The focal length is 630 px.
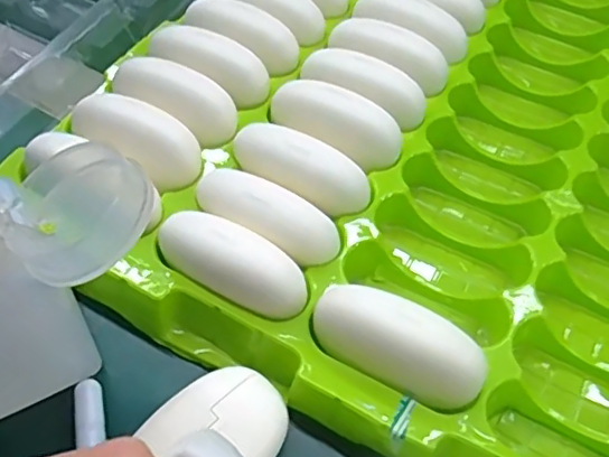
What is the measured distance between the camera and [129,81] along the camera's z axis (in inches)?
12.46

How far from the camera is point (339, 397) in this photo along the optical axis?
0.769ft

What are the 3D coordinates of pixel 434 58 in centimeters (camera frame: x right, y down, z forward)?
(6.9, -9.0, 33.5)

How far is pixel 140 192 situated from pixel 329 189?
4.64 inches

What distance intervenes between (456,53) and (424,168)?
8.8 cm

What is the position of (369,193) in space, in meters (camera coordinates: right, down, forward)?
(0.030, -0.016, 0.294)

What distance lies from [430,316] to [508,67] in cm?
20.9

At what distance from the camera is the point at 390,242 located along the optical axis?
0.31m

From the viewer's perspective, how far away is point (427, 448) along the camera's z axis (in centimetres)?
22.9

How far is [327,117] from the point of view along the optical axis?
0.30m

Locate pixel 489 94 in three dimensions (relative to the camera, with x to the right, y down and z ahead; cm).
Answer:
(11.0, -8.0, 37.7)

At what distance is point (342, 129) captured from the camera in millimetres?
304

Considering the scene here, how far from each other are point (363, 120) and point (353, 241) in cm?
6.4

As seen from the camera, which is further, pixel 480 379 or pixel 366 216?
pixel 366 216

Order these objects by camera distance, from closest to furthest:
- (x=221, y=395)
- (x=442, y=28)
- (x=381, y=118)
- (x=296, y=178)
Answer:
(x=221, y=395), (x=296, y=178), (x=381, y=118), (x=442, y=28)

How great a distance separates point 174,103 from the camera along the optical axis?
31.0 cm

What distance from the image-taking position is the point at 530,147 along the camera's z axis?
0.35 m

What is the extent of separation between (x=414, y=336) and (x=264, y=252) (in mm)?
66

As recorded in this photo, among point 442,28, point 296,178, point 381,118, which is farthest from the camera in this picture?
point 442,28

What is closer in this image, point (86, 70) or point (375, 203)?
point (375, 203)

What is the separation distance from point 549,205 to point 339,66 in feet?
0.41

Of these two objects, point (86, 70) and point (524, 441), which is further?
point (86, 70)

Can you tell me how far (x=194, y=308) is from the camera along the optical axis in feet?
0.85
